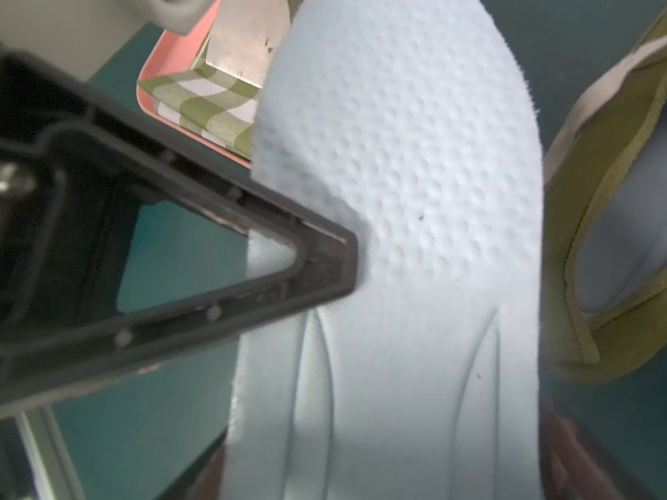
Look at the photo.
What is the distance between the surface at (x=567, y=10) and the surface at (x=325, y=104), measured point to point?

The distance separating the surface at (x=567, y=10) and the surface at (x=325, y=104) is roughly 23.1 centimetres.

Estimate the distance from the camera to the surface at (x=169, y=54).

The camera depth at the surface at (x=169, y=54) is 33.9 centimetres.

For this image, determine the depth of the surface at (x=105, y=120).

The surface at (x=105, y=120) is at a depth of 7.2 centimetres.

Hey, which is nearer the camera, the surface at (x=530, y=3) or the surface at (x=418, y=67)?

Of the surface at (x=530, y=3) and the surface at (x=418, y=67), the shallower in depth is the surface at (x=418, y=67).

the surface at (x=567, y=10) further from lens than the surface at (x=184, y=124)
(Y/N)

N

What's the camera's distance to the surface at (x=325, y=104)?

The z-distance from the camera to the surface at (x=325, y=104) is 8.6 centimetres.

